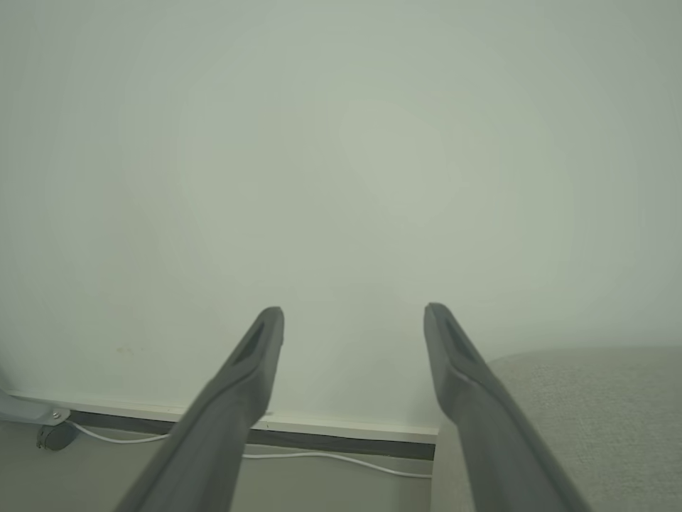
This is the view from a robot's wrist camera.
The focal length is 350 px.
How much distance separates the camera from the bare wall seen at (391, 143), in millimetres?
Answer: approx. 425 mm
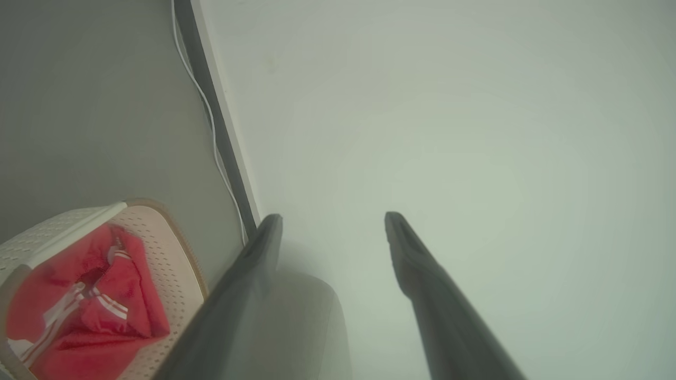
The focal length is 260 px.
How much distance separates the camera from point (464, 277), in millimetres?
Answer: approx. 822 mm
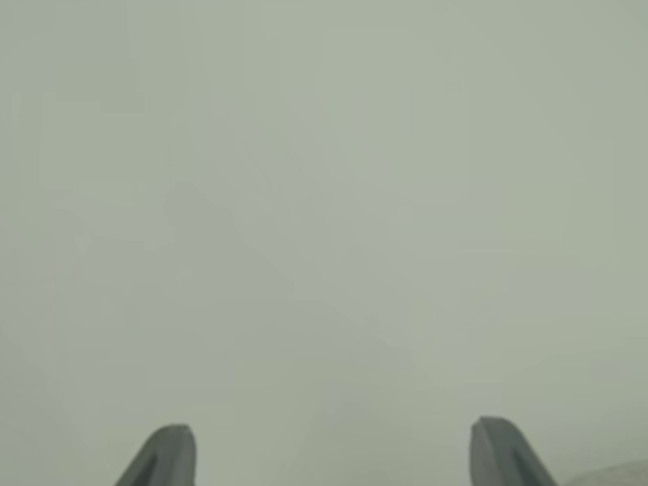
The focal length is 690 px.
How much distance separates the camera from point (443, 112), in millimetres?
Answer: approx. 441 mm
